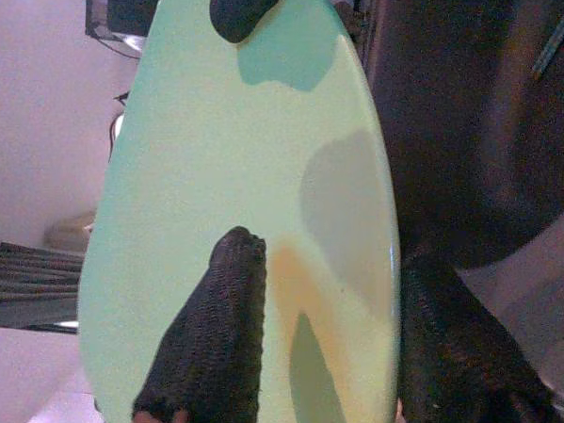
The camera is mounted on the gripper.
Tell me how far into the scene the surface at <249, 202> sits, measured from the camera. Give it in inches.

about 5.8in

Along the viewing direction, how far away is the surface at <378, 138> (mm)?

about 90mm

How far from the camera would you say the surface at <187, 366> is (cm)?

about 6.2cm

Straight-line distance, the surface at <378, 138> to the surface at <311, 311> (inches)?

about 2.2in

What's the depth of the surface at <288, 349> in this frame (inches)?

about 4.8in

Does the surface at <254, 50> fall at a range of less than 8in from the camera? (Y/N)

Y

